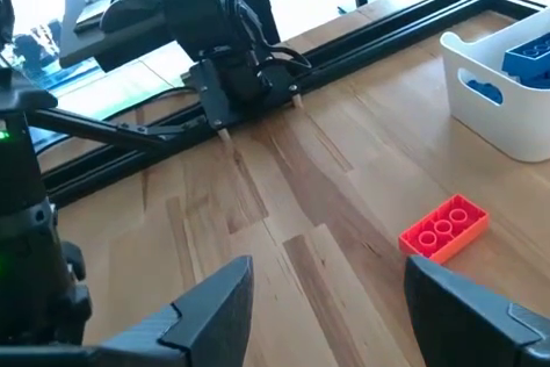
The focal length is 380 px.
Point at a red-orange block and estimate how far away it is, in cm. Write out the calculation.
Position in the image: (454, 224)
Edge pixels: (430, 213), (459, 251)
Size in pixels = √((459 - 430)² + (251 - 213)²) = 48 px
Physical size ≈ 3.7 cm
Distance from the camera = focal length · physical size / size in pixels = 380 · 3.7 / 48 = 29.3 cm
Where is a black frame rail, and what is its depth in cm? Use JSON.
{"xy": [89, 172], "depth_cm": 49.7}
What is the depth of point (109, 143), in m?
0.458
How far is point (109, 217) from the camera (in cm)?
45.0
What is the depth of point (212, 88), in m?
0.501
